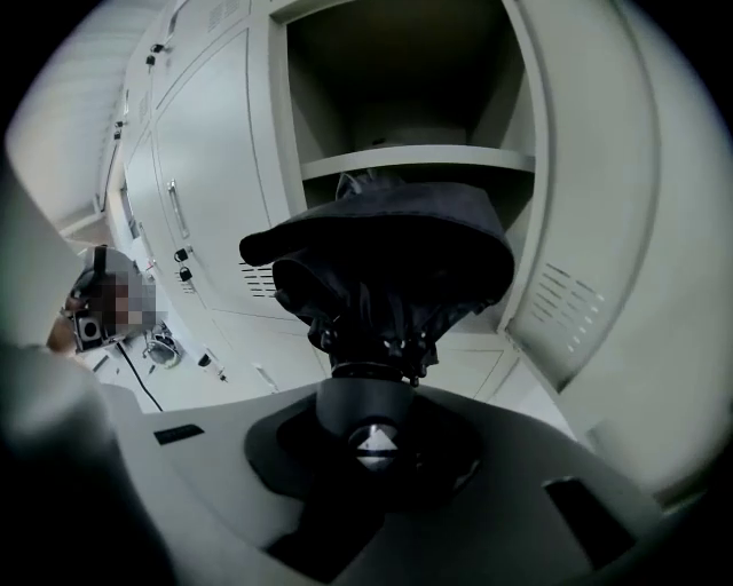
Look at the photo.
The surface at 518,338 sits 16.1cm from the camera.
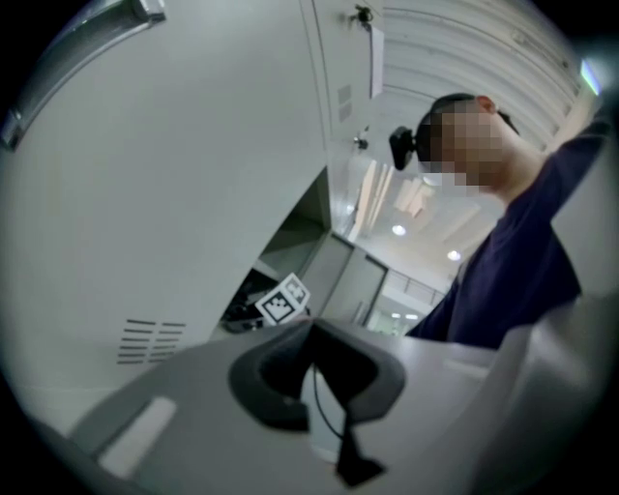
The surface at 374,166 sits 338.5cm from the camera.
